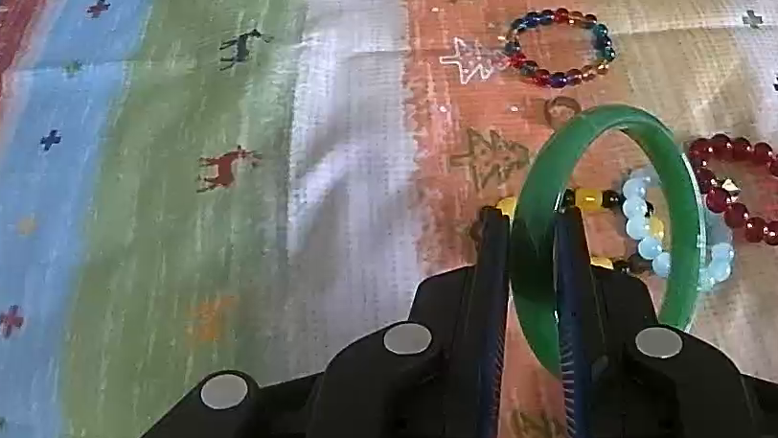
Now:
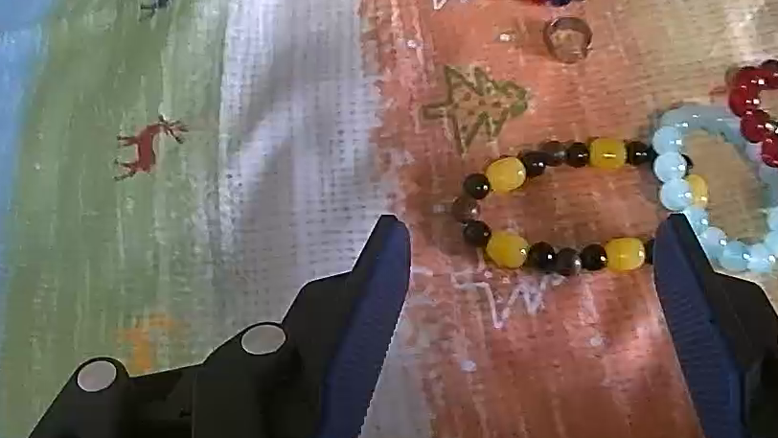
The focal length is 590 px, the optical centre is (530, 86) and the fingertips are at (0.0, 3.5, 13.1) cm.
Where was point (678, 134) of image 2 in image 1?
[642, 185]
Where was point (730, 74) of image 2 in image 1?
[687, 143]
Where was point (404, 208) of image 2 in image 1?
[434, 228]
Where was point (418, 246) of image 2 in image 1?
[443, 257]
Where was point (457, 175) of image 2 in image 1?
[474, 207]
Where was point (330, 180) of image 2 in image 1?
[377, 206]
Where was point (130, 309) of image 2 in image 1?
[203, 291]
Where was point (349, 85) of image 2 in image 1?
[393, 138]
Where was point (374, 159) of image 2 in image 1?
[411, 193]
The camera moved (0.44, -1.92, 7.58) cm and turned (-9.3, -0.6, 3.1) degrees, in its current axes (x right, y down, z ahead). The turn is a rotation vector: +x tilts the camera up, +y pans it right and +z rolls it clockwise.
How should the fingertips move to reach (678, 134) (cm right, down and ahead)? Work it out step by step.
In image 1: (642, 185)
Lens distortion: small
Corrected for the turn = (642, 185) rotated by (9.3, 0.6, -3.1) degrees = (649, 82)
Disparity in y = 82 − 134 = -52 px
Pixels from centre = 82 − 86 = -4 px
Depth = (focal length × move down − pixels from centre × move ahead) ÷ disparity = (590 × (-1.92) − (-4) × 7.58) ÷ (-52) = (-1132.8 − (-30.32)) ÷ (-52) = -1102.48 ÷ (-52) = 21.2 cm
Right of the camera ≈ 5.5 cm
Down from the camera ≈ 1.8 cm
Offset = (right, down, depth) − fingertips = (5.5, 1.8, 21.2) − (0.0, 3.5, 13.1) = (5.5, -1.7, 8.1) cm
Would closing now pinch that exact spot? no
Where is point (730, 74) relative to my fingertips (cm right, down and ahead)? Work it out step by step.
In image 1: (687, 143)
Lens distortion: too large to triangulate
Depth by eye ≈ 24.9 cm
Right of the camera ≈ 8.8 cm
Down from the camera ≈ -0.6 cm
Offset = (right, down, depth) − fingertips = (8.8, -0.6, 24.9) − (0.0, 3.5, 13.1) = (8.8, -4.1, 11.8) cm
Would closing now pinch that exact spot? no
